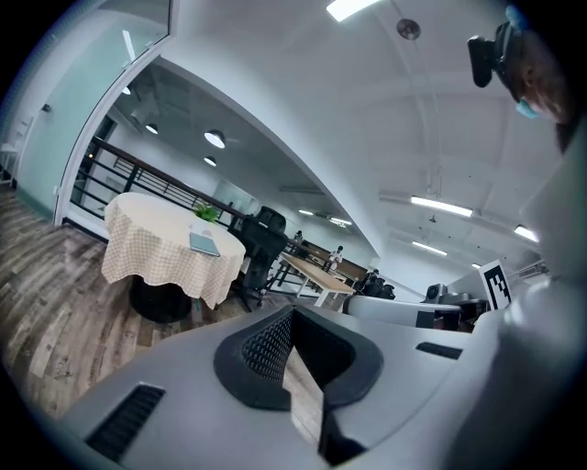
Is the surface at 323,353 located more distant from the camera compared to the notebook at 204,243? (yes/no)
no

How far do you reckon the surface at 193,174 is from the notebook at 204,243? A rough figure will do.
577 cm

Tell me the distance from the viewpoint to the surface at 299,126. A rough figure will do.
180 cm

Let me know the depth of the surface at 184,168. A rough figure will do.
426 cm

